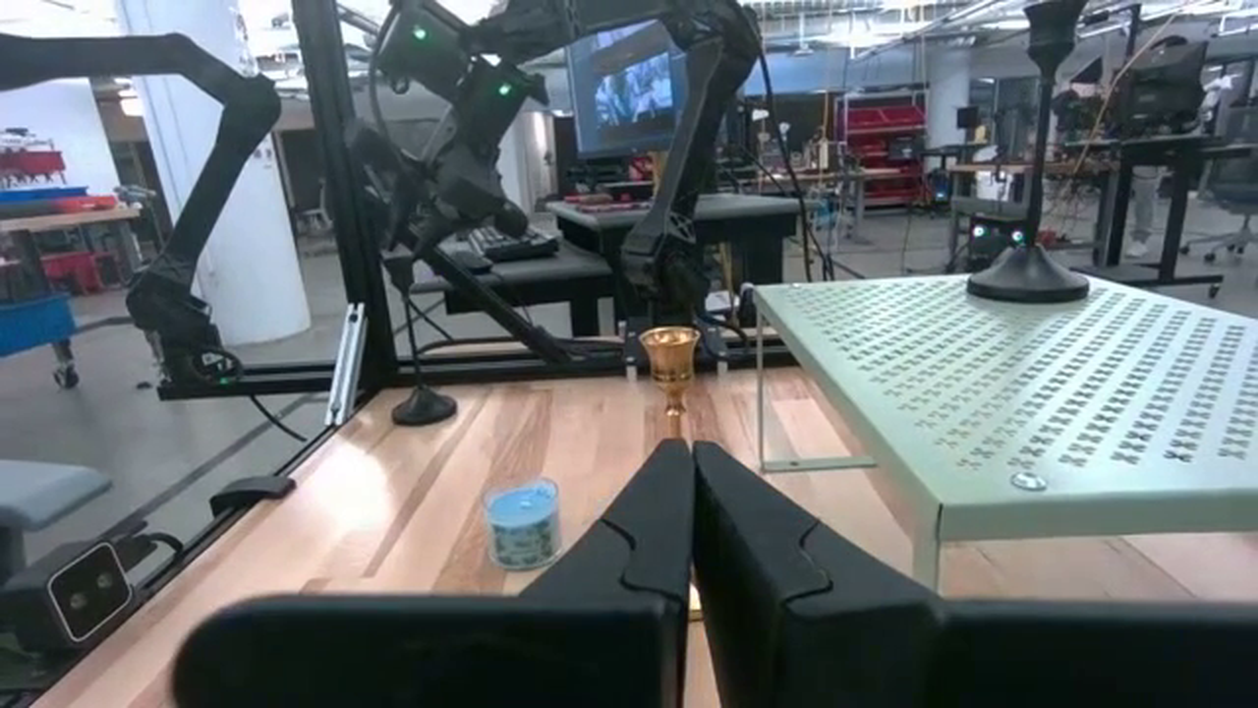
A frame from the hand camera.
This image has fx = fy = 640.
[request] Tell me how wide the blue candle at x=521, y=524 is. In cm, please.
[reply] 4.5 centimetres
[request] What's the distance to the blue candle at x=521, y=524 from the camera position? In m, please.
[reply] The depth is 0.401 metres.
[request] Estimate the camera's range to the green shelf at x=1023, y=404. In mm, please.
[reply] 246 millimetres from the camera.
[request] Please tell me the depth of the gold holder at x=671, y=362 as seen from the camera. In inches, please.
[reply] Maybe 13.0 inches.
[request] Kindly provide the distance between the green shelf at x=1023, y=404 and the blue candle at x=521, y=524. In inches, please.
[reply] Estimated: 11.2 inches.
